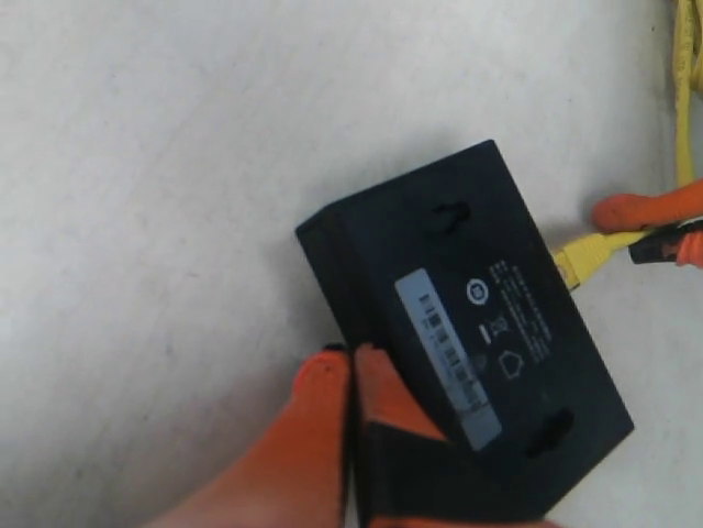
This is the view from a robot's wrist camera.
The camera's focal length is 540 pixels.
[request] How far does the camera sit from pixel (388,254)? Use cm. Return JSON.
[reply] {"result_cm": 11.5}
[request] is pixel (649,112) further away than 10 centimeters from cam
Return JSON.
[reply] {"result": true}
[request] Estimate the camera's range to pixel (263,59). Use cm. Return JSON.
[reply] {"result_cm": 14.6}
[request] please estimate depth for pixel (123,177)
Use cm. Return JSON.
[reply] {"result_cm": 12.0}
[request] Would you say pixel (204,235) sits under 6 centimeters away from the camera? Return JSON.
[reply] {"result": false}
